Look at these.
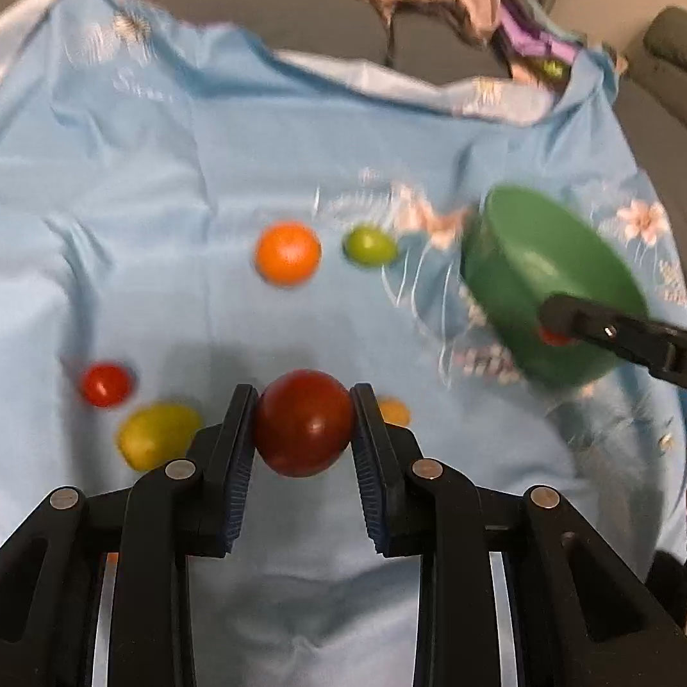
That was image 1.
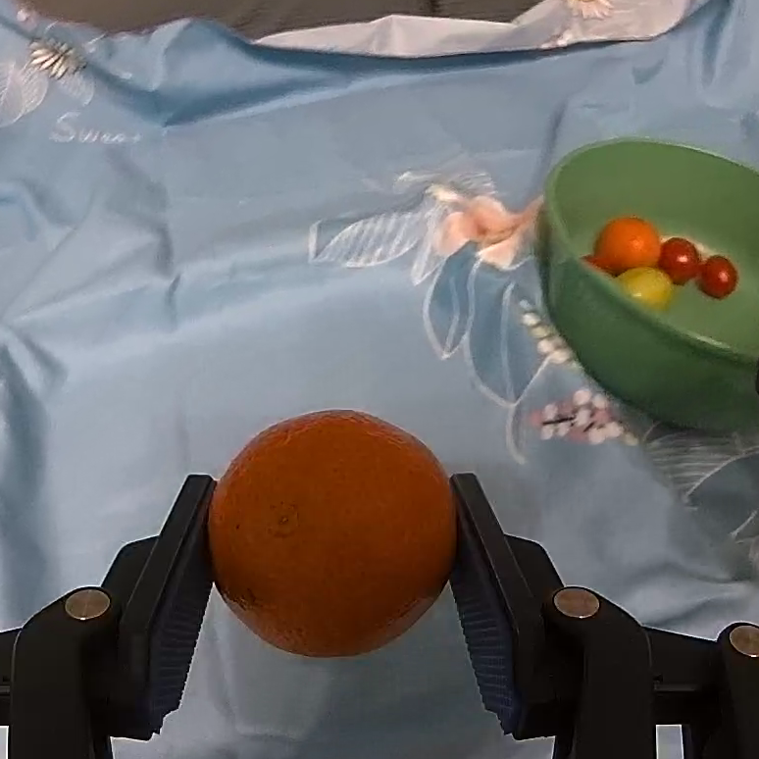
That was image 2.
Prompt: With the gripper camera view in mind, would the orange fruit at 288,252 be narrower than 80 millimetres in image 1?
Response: yes

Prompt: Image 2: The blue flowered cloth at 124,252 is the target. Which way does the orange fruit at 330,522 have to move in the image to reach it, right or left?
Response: left

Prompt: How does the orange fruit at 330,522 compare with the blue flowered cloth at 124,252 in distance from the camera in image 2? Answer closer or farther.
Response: closer

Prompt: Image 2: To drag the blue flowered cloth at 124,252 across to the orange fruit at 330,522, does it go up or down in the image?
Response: down

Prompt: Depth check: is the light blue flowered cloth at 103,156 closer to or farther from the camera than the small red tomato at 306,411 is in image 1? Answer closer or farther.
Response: farther

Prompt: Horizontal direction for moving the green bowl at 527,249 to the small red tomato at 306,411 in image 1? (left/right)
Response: left

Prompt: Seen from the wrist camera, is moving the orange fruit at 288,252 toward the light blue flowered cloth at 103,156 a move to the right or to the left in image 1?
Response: left

